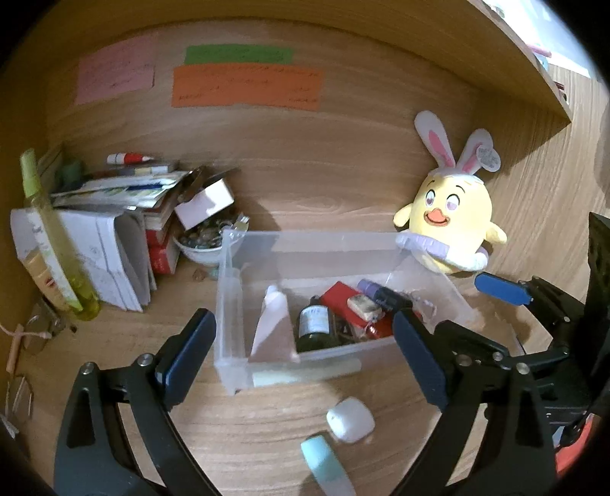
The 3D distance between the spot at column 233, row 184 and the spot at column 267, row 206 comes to 6.6 cm.
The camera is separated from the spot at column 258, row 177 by 33.8 cm.
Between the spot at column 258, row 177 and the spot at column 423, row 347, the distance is 32.0 cm.
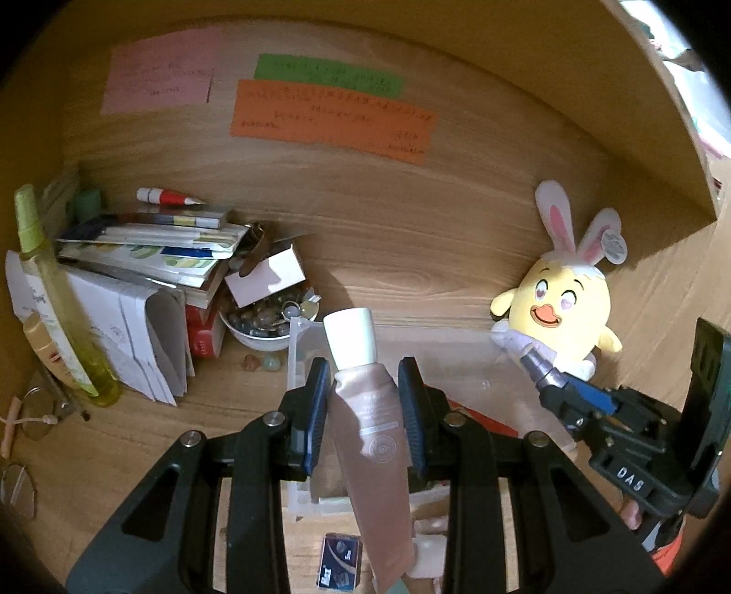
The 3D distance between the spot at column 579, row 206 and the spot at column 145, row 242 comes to 55.1 cm.
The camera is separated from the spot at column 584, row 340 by 27.9 cm.
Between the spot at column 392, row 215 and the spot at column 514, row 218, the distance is 17.6 cm.
